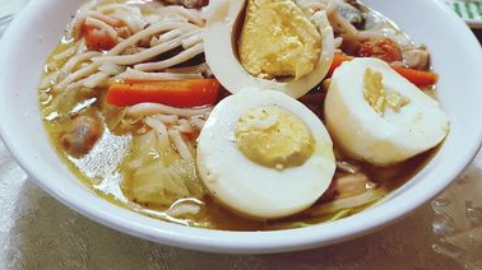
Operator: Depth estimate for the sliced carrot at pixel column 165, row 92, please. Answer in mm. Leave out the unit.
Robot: 333
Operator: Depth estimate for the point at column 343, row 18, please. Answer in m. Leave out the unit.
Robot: 0.370
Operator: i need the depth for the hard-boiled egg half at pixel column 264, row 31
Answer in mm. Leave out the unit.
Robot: 314
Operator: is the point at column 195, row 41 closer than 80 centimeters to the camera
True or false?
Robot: true
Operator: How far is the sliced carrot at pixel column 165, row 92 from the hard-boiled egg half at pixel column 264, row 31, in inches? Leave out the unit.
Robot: 1.8
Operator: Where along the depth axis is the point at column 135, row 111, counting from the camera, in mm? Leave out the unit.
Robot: 330
